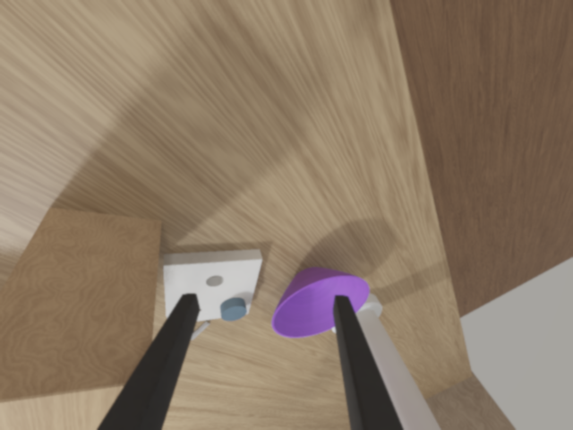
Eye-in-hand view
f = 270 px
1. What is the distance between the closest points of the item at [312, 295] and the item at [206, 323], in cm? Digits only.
8.7
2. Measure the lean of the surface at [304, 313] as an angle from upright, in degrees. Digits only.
41
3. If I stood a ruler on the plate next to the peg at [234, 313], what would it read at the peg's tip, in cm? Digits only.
1.2
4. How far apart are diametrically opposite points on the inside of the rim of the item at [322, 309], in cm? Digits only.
11.9
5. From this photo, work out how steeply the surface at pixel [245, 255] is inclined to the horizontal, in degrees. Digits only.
88
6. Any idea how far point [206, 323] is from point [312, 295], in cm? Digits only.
14.2
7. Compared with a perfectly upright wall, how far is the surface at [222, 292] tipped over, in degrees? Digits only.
90
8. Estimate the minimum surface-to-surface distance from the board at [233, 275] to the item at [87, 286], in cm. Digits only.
0.8
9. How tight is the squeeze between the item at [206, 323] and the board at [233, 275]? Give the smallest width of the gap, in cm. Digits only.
2.2
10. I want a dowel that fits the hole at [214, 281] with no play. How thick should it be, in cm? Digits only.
1.8
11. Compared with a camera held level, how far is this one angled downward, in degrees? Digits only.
46
